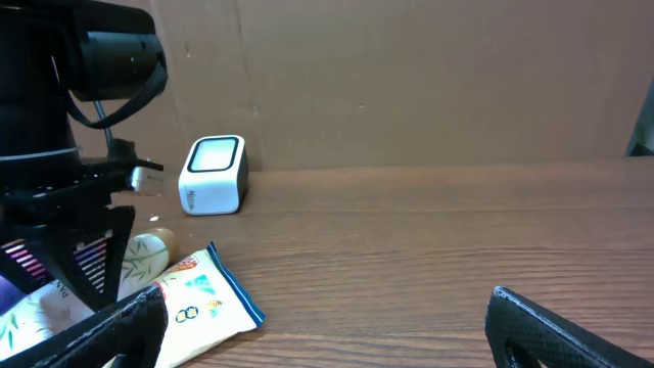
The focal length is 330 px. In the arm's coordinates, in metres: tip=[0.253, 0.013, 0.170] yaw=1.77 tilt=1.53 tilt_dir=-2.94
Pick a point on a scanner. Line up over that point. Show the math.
Scanner: at (214, 175)
Where the gripper would land: below the picture
Offset right in the picture ≈ -0.176 m
Offset up in the picture ≈ 0.375 m
Picture right, in the arm's axes = (cos(yaw), sin(yaw)) = (cos(1.77), sin(1.77)) = (-0.198, 0.980)
Picture up, in the arm's axes = (-sin(yaw), cos(yaw)) = (-0.980, -0.198)
Move = offset right * picture right + offset up * picture up = -0.176 * (-0.198, 0.980) + 0.375 * (-0.980, -0.198) = (-0.333, -0.247) m
Target = tip + move = (0.253, 0.013) + (-0.333, -0.247) = (-0.080, -0.234) m
Length of the move = sqrt((-0.333)^2 + (-0.247)^2) = 0.415 m
Already lined up (within 0.02 m)? 0.415 >= 0.02, so no
